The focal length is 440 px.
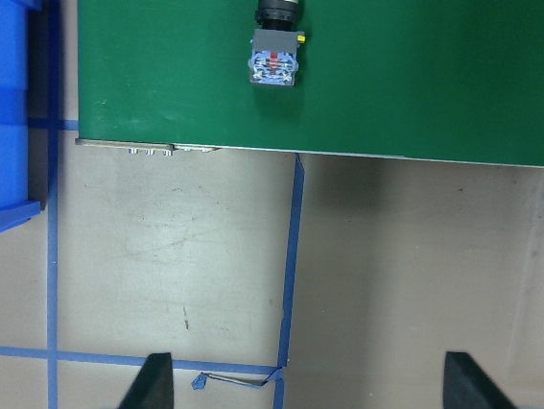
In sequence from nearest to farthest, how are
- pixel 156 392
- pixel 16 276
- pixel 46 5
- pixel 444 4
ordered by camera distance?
pixel 156 392 → pixel 444 4 → pixel 46 5 → pixel 16 276

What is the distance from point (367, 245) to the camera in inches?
17.63

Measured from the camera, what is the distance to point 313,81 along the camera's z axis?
0.352 metres

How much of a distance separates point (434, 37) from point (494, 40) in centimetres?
4.8

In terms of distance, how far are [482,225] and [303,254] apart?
18.1 cm

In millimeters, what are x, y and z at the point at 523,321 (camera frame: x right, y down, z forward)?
(262, 122, 461)

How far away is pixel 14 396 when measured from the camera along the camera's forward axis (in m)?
0.477

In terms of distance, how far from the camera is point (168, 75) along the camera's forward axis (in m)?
0.352

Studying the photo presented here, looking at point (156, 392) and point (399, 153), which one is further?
point (399, 153)

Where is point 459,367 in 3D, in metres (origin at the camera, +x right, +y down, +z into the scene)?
(0.056, 0.049, 0.133)

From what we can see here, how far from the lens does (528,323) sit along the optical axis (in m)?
0.461

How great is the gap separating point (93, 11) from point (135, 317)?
0.291m

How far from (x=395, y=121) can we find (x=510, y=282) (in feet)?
0.751

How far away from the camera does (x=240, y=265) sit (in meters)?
0.452

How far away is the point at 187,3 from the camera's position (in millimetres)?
343

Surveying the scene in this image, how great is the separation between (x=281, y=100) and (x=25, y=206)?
0.257 meters

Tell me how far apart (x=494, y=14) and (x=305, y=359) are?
0.363 meters

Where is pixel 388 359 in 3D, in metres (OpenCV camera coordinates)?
(0.122, 0.163, 0.468)

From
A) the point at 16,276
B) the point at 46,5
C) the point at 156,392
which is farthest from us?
the point at 16,276

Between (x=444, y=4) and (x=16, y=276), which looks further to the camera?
(x=16, y=276)

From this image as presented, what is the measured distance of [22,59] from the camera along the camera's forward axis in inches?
15.87

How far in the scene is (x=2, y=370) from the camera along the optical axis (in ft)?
1.548
